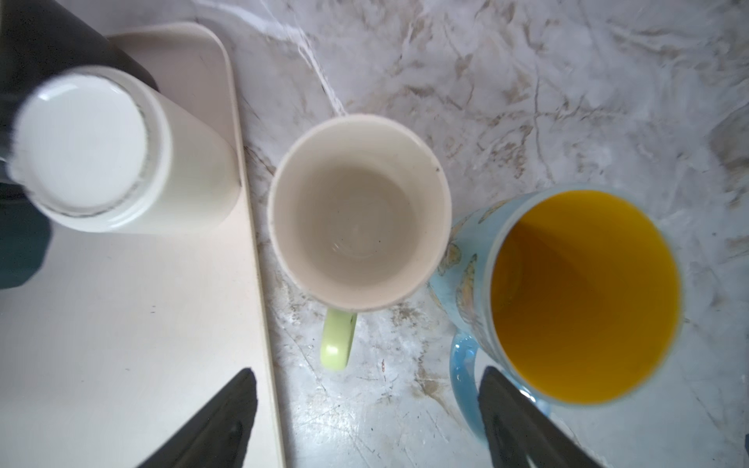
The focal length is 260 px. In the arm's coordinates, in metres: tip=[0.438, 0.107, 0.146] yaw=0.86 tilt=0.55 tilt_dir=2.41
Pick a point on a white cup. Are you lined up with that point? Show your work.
White cup: at (352, 236)
Going straight down, the gripper lands at: (368, 311)
Offset right in the picture ≈ -0.014 m
Offset up in the picture ≈ 0.058 m
Picture right, in the arm's axes = (cos(yaw), sin(yaw)) = (cos(0.86), sin(0.86)) = (0.652, 0.758)
Picture up, in the arm's axes = (-sin(yaw), cos(yaw)) = (-0.758, 0.652)
Move = offset right × picture right + offset up × picture up = -0.014 × (0.652, 0.758) + 0.058 × (-0.758, 0.652) = (-0.053, 0.027) m
Target = tip + move = (0.438, 0.107) + (-0.053, 0.027) = (0.385, 0.134) m
Distance to move = √((-0.053)² + 0.027²) = 0.059 m
Lined up (within 0.02 m)? 0.059 ≥ 0.02, so no
